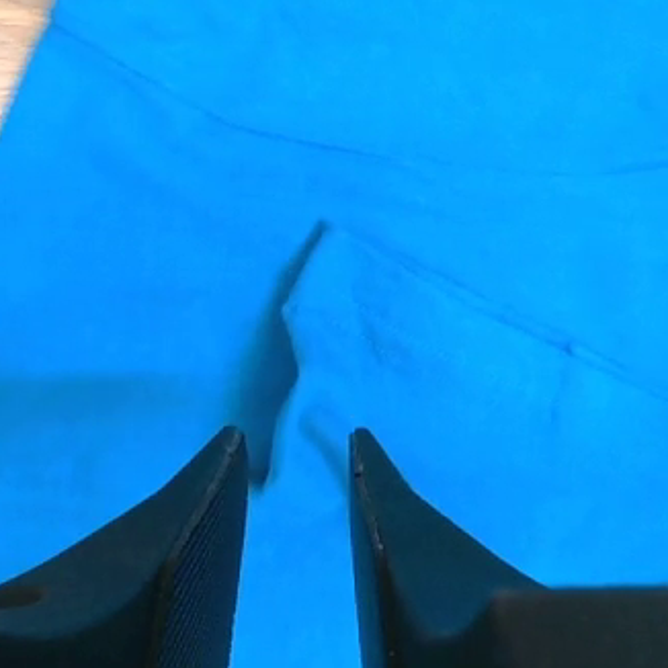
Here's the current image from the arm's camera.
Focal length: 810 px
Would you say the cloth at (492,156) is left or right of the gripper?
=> Right
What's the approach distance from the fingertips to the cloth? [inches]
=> 4 in
